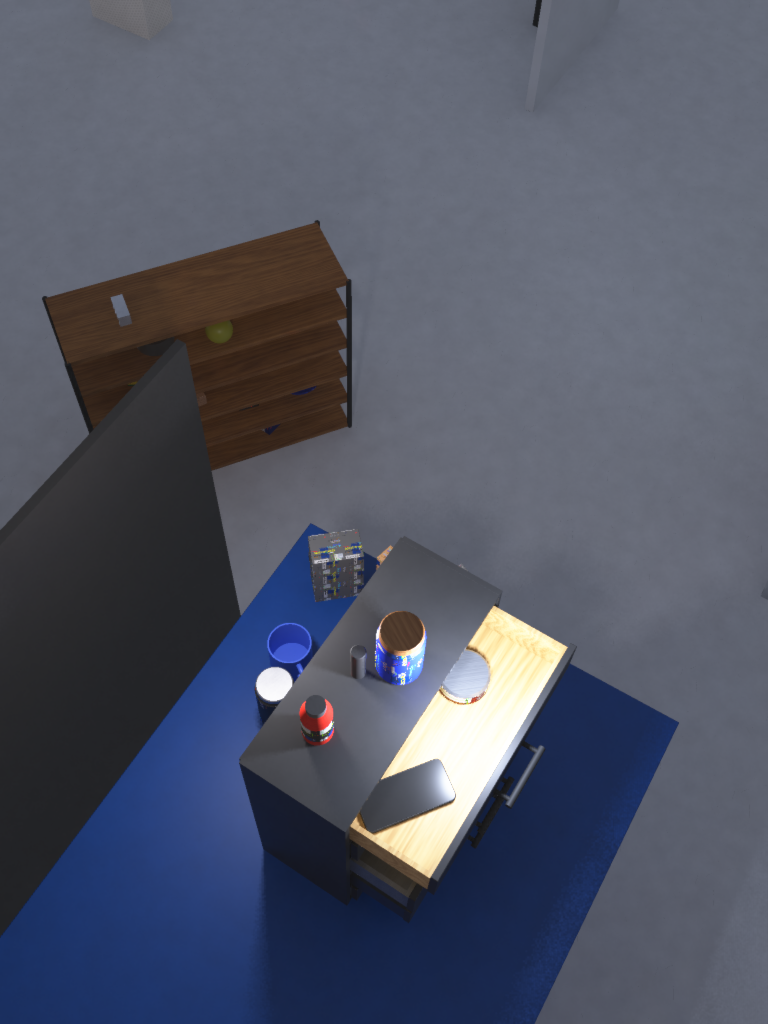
Check the photo: how much farther is the box at x=336, y=565 than the phone at x=407, y=795? No need to be exact.
Answer:
about 0.5 metres
Check the photo: how much farther is the mug at x=290, y=648 than the can at x=467, y=679? No need to be exact.
Answer:
about 0.5 metres
Check the photo: how much farther is the point at x=48, y=283 than the point at x=268, y=673? No need to be exact.
Answer:
about 1.8 metres
Check the photo: how much farther is the point at x=732, y=573 than the point at x=287, y=862? No need to be exact.
Answer:
about 1.3 metres
Check the photo: how much farther is the point at x=646, y=206 than the point at x=564, y=651? No need to be exact.
Answer:
about 2.4 metres
How far does the point at x=205, y=256 lie from the point of view of this shot? No need to be exact.
Answer:
about 3.0 metres
what's the real distance the mug at x=290, y=648 to the phone at x=407, y=795
No need to be exact.
Answer:
about 0.6 metres
